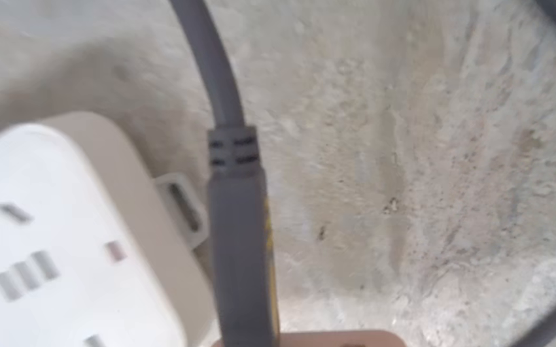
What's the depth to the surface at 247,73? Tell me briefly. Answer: Estimated at 5.3 inches.
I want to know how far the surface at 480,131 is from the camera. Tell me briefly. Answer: Maybe 5.1 inches.
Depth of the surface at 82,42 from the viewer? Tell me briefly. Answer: I'd estimate 5.5 inches.
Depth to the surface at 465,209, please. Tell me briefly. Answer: That's 5.2 inches.
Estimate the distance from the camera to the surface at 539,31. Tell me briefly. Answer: It's roughly 4.8 inches from the lens.
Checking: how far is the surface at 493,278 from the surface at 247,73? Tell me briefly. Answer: Roughly 3.8 inches.
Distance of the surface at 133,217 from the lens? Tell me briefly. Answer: The surface at 133,217 sits about 4.7 inches away.
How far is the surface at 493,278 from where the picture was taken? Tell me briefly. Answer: About 5.3 inches.
